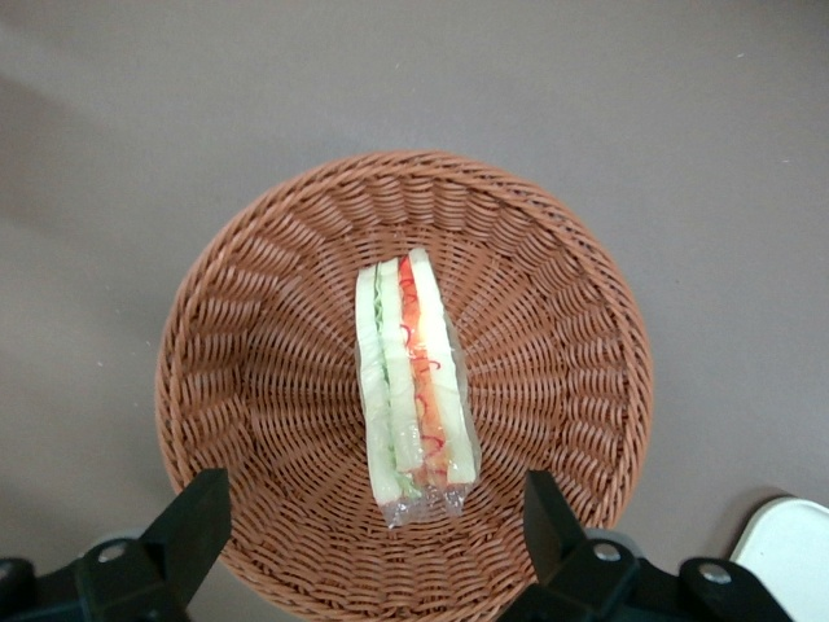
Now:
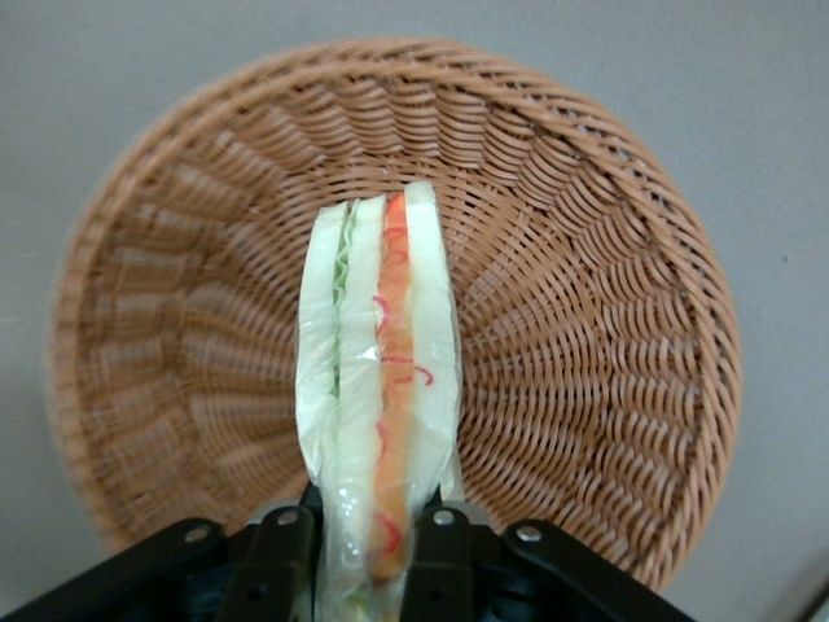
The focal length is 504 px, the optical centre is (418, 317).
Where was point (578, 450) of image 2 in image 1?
[549, 430]
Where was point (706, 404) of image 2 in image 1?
[630, 380]
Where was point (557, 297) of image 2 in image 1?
[523, 317]
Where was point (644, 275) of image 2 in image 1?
[581, 296]
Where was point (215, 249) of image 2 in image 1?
[269, 297]
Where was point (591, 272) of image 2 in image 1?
[545, 298]
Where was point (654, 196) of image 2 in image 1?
[581, 243]
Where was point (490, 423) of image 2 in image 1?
[483, 412]
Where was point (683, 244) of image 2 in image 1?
[602, 272]
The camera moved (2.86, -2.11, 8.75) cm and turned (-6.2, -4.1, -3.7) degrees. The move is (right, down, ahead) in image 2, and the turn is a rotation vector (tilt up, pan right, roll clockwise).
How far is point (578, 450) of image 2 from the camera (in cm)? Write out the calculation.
Same point in image 1: (549, 430)
Lens distortion: small
Without the rotation = (549, 430) rotated by (6.2, 4.1, 3.7) degrees = (579, 385)
Shift in y = 385 - 450 = -65 px
Pixels from centre = 385 - 317 = 68 px
Depth = (focal length * move down - pixels from centre * move ahead) / shift = (504 * (-2.11) - 68 * 8.75) / (-65) = (-1063.44 - 595) / (-65) = -1658.44 / (-65) = 25.5 cm
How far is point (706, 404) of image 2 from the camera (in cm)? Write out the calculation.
Same point in image 1: (630, 380)
Lens distortion: small
Without the rotation = (630, 380) rotated by (6.2, 4.1, 3.7) degrees = (669, 341)
Shift in y = 341 - 404 = -63 px
Pixels from centre = 341 - 317 = 24 px
Depth = (focal length * move down - pixels from centre * move ahead) / shift = (504 * (-2.11) - 24 * 8.75) / (-63) = (-1063.44 - 210) / (-63) = -1273.44 / (-63) = 20.2 cm
